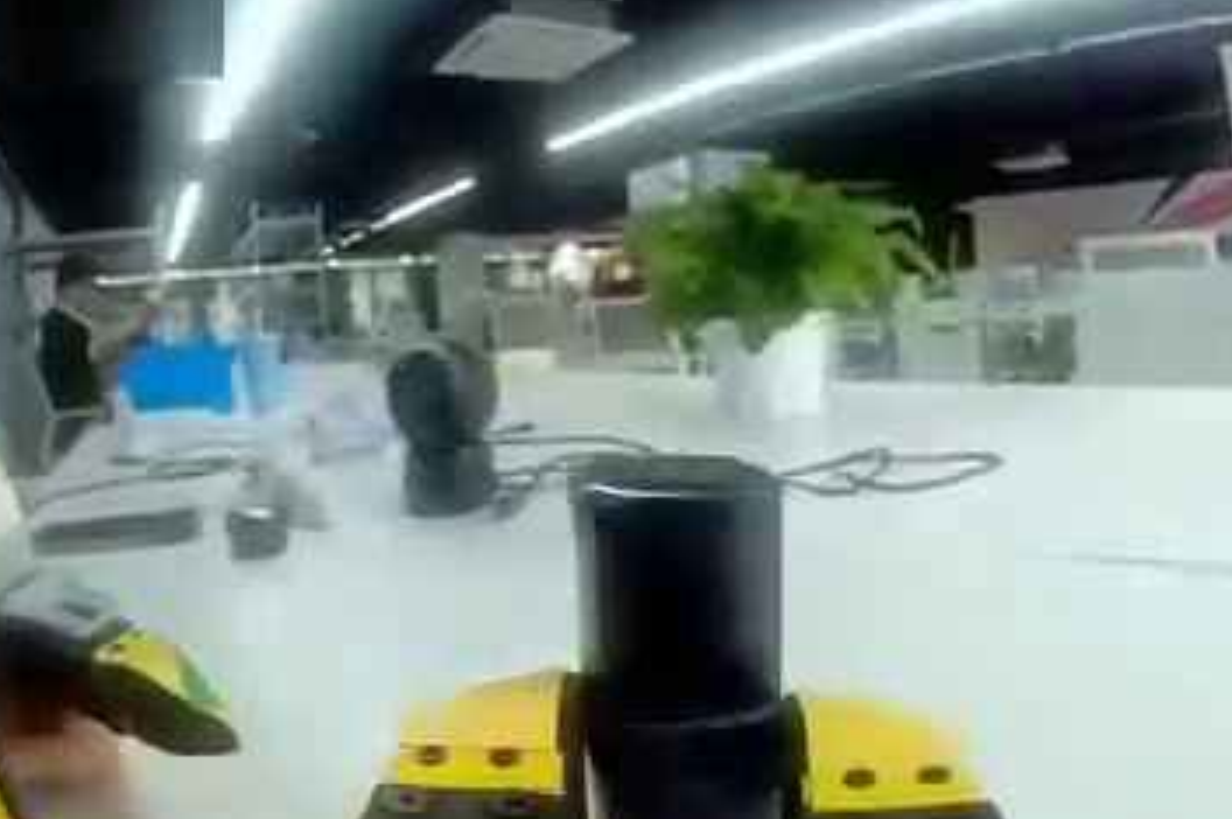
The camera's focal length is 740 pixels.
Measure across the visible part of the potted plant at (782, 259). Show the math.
True span ≈ 27.0 cm
Endpoints: (746, 175), (829, 368)
Apparent span = sqrt((829 - 746)^2 + (368 - 175)^2) = 210 px
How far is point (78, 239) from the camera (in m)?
3.87
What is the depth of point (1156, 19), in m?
3.84
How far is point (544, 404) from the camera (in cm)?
118.3
